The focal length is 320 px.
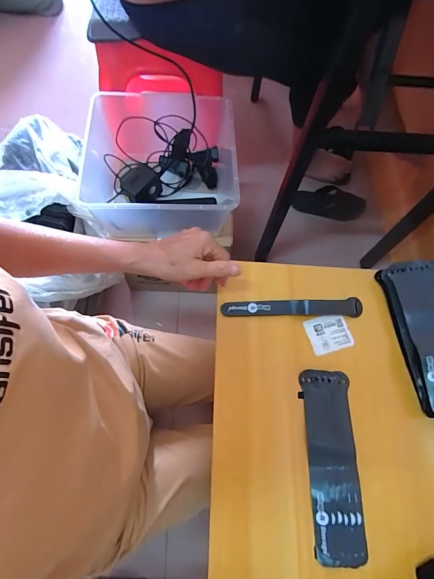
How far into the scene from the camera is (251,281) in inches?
18.22

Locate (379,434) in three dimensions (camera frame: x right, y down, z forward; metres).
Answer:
(0.200, 0.179, 0.402)

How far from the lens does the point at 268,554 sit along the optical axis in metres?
0.346

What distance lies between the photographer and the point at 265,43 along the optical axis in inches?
27.58

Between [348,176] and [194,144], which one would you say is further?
[348,176]

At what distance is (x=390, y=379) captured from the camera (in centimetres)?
43.6

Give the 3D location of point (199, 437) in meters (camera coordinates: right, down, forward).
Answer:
(-0.026, 0.222, 0.488)

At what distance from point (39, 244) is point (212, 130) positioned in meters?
0.544

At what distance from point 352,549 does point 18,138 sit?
102.3 centimetres

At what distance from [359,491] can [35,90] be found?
2.030 m

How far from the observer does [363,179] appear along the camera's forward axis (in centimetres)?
121.4

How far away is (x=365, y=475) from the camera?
1.241ft

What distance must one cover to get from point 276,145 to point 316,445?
1394 mm

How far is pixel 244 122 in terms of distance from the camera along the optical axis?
1468 millimetres

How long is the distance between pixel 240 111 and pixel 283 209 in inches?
33.90

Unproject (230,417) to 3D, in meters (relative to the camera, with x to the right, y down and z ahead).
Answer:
(0.018, 0.164, 0.418)

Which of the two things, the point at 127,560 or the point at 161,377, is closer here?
the point at 161,377

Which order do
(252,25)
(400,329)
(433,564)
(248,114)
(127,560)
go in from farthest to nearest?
(248,114)
(127,560)
(252,25)
(400,329)
(433,564)

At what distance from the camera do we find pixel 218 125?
743 mm

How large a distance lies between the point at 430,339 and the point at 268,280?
0.222m

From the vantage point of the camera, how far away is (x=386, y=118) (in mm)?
595

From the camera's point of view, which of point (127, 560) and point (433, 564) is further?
point (127, 560)

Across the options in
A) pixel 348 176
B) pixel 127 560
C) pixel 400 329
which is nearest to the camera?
pixel 400 329
